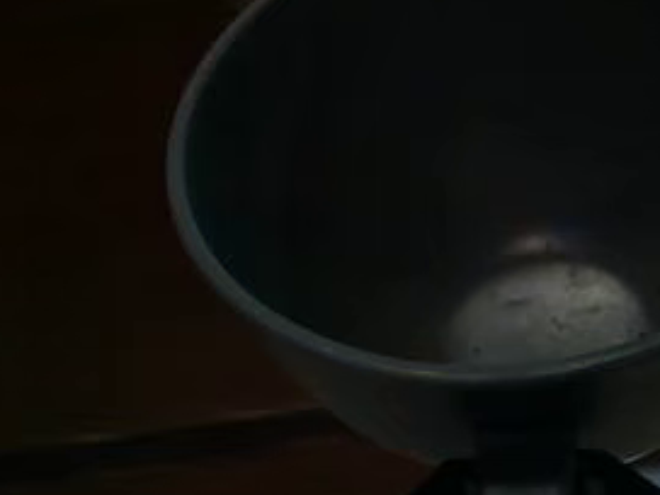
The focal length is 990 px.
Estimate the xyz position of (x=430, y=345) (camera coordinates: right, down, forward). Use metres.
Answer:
(0.017, 0.016, 0.159)

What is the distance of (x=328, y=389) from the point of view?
0.360ft

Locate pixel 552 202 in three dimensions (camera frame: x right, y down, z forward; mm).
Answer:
(37, -7, 163)

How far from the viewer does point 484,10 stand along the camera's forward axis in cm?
14.9

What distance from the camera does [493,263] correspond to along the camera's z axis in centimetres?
16.5

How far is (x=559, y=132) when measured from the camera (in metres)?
0.158

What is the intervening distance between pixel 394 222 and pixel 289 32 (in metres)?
0.036

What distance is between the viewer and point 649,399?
0.330ft

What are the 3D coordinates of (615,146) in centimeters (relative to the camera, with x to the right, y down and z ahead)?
(4.5, -1.6, 15.5)

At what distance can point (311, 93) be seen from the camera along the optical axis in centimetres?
14.8

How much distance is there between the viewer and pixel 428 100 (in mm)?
157

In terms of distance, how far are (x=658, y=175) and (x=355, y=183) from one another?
0.048m

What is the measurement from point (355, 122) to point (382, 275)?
25mm

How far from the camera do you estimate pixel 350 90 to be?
0.498ft

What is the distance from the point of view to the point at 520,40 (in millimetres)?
151

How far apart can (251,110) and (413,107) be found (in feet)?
0.095
